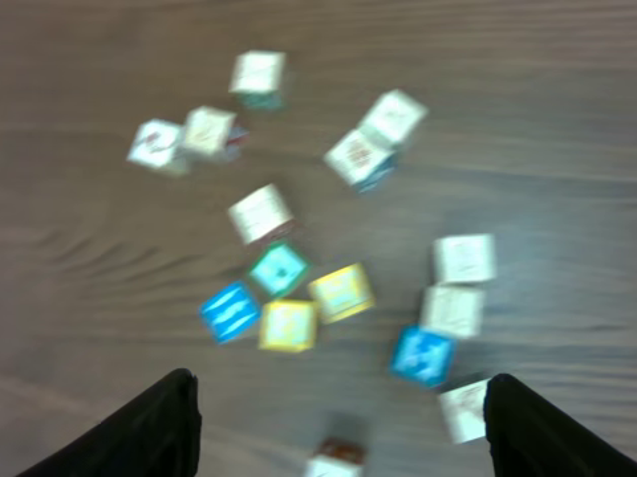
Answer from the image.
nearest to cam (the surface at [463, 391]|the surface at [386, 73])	The surface at [463, 391].
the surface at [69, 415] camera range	35 cm.
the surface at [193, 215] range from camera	35 cm.
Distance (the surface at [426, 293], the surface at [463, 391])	7 cm.
